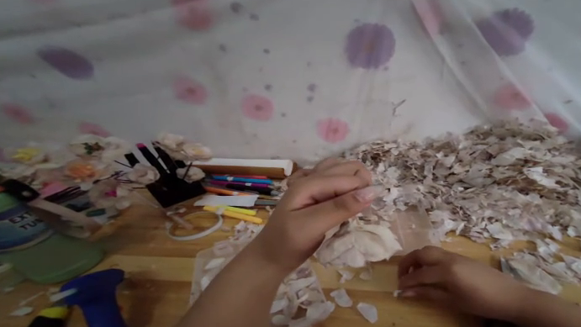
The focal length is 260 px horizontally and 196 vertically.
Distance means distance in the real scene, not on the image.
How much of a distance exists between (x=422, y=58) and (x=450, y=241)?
16.57 inches

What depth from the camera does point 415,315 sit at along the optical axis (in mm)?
253

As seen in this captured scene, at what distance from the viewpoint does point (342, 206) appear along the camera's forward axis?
151mm

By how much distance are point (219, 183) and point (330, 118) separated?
32.3cm

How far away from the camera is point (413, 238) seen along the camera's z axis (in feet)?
1.192

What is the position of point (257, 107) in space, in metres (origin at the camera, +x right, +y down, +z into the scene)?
(-0.062, -0.161, 0.622)

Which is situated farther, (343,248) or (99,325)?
(99,325)

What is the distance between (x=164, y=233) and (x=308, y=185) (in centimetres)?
45.0

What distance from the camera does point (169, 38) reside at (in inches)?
22.91

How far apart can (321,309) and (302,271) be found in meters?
0.066

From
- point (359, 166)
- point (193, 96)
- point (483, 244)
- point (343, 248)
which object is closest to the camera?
point (343, 248)

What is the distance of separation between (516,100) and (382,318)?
52.3 centimetres

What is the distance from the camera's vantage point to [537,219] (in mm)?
314

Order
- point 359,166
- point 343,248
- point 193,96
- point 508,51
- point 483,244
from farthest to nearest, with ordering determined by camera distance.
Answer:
point 193,96 > point 508,51 > point 483,244 > point 359,166 > point 343,248

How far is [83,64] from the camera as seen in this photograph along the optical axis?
68.4 cm

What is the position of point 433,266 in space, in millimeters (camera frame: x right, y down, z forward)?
(150, 146, 244)

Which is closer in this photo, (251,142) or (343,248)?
(343,248)

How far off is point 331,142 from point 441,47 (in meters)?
0.320

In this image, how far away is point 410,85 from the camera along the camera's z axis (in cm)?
48.6

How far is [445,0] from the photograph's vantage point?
1.263 ft

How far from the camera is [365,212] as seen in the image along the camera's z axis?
44.7 cm

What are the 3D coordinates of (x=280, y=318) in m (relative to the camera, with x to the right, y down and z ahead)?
(-0.010, 0.234, 0.295)

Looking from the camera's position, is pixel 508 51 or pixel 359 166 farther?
pixel 508 51
